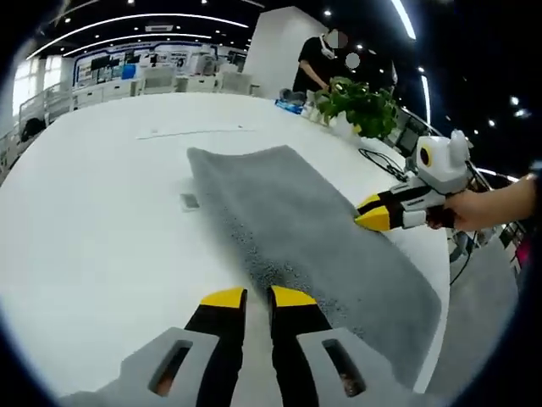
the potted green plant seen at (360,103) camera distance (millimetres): 549
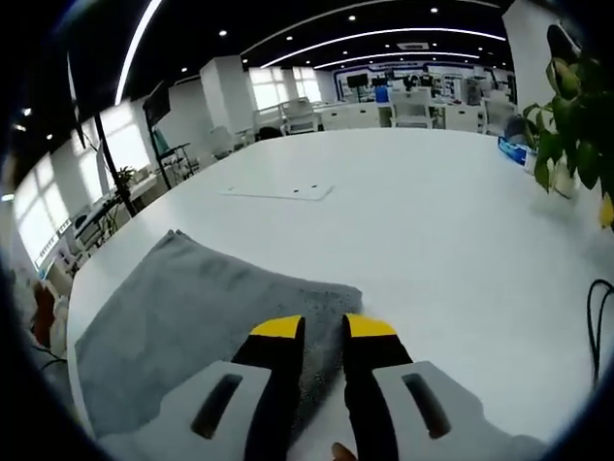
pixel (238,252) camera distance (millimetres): 256
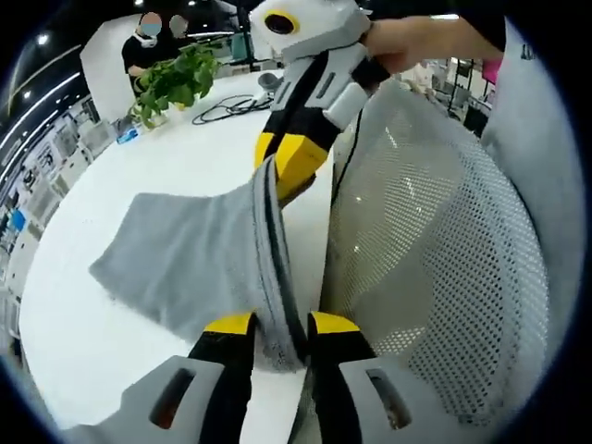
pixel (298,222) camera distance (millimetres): 255
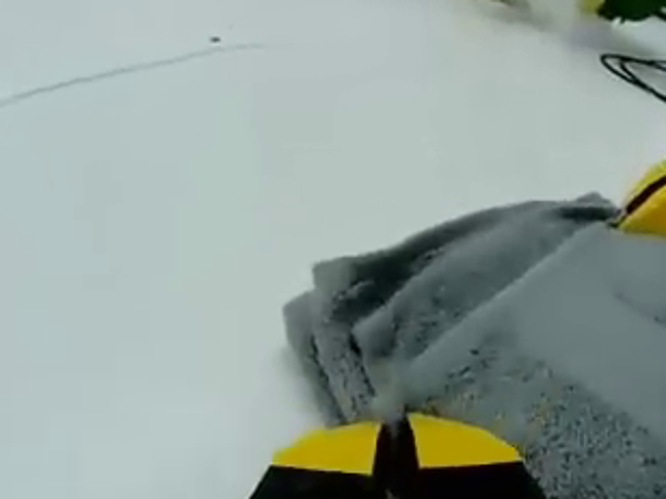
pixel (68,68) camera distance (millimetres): 301
